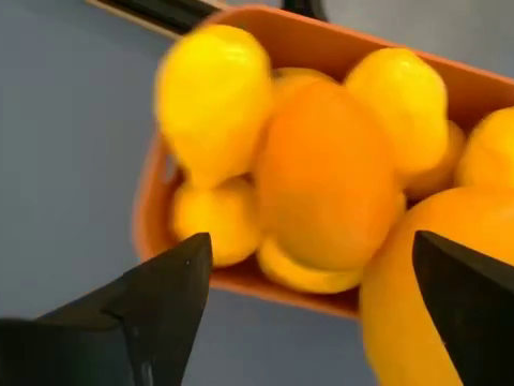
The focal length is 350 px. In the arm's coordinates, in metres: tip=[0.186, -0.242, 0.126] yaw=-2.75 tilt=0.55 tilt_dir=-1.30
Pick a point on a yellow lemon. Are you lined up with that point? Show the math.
Yellow lemon: at (216, 210)
Going straight down, the gripper lands at: (296, 252)
Offset right in the image: about -0.035 m
Offset up in the image: about 0.020 m
Image right, in the arm's axes = (cos(yaw), sin(yaw)) = (cos(-2.75), sin(-2.75)) = (-0.924, -0.382)
Image up, in the arm's axes = (-sin(yaw), cos(yaw)) = (0.382, -0.924)
Move = offset right * image right + offset up * image up = -0.035 * (-0.924, -0.382) + 0.020 * (0.382, -0.924) = (0.040, -0.005) m
Goal = tip + move = (0.186, -0.242) + (0.040, -0.005) = (0.226, -0.247) m
Length of the move = sqrt(0.040^2 + (-0.005)^2) = 0.040 m
Lined up (within 0.02 m)? 0.040 >= 0.02, so no
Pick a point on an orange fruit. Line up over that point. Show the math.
Orange fruit: at (331, 196)
Going straight down, the gripper lands at: (296, 252)
Offset right in the image: about 0.012 m
Offset up in the image: about 0.021 m
Image right, in the arm's axes = (cos(yaw), sin(yaw)) = (cos(-2.75), sin(-2.75)) = (-0.924, -0.382)
Image up, in the arm's axes = (-sin(yaw), cos(yaw)) = (0.382, -0.924)
Move = offset right * image right + offset up * image up = 0.012 * (-0.924, -0.382) + 0.021 * (0.382, -0.924) = (-0.003, -0.024) m
Goal = tip + move = (0.186, -0.242) + (-0.003, -0.024) = (0.183, -0.266) m
Length of the move = sqrt((-0.003)^2 + (-0.024)^2) = 0.024 m
Lined up already (within 0.02 m)? 0.024 >= 0.02, so no
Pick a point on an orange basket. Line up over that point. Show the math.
Orange basket: at (310, 43)
Going straight down, the gripper lands at: (296, 252)
Offset right in the image: about 0.010 m
Offset up in the image: about 0.109 m
Image right, in the arm's axes = (cos(yaw), sin(yaw)) = (cos(-2.75), sin(-2.75)) = (-0.924, -0.382)
Image up, in the arm's axes = (-sin(yaw), cos(yaw)) = (0.382, -0.924)
Move = offset right * image right + offset up * image up = 0.010 * (-0.924, -0.382) + 0.109 * (0.382, -0.924) = (0.032, -0.105) m
Goal = tip + move = (0.186, -0.242) + (0.032, -0.105) = (0.218, -0.347) m
Length of the move = sqrt(0.032^2 + (-0.105)^2) = 0.110 m
Lined up already (within 0.02 m)? 0.110 >= 0.02, so no
